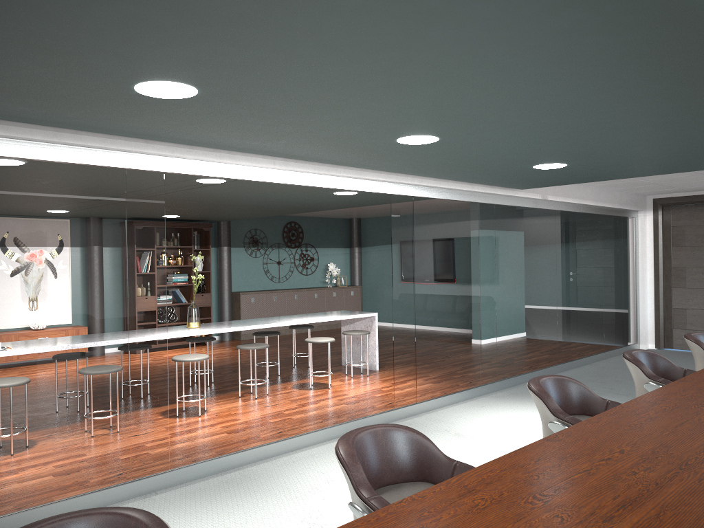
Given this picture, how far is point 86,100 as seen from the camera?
260cm

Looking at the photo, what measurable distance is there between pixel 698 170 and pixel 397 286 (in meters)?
2.67

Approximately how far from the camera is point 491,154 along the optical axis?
13.5 feet

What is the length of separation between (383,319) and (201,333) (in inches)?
278

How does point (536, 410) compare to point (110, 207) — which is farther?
point (536, 410)

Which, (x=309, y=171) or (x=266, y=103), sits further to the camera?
(x=309, y=171)

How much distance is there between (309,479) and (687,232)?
275 inches

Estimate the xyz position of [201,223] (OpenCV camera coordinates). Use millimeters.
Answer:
(-2426, -647, 9801)

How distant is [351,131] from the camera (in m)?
3.32

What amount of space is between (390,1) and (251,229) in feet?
31.6

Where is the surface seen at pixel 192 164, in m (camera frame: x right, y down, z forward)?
(-0.98, -0.61, 3.75)

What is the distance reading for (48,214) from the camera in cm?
318

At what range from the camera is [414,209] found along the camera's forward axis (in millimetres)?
5257

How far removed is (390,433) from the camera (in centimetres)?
209

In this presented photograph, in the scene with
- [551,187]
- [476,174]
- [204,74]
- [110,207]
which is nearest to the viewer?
[204,74]

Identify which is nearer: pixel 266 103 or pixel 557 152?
pixel 266 103

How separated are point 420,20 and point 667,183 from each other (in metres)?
6.61

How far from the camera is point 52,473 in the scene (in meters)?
3.18

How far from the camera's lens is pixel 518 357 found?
6.43 meters

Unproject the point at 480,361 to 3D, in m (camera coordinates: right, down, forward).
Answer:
(1.26, 0.95, 5.94)

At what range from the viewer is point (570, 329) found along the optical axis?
7255 millimetres

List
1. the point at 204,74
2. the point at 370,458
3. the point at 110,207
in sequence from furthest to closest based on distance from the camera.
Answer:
the point at 110,207
the point at 204,74
the point at 370,458

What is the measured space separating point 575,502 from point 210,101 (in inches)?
81.9
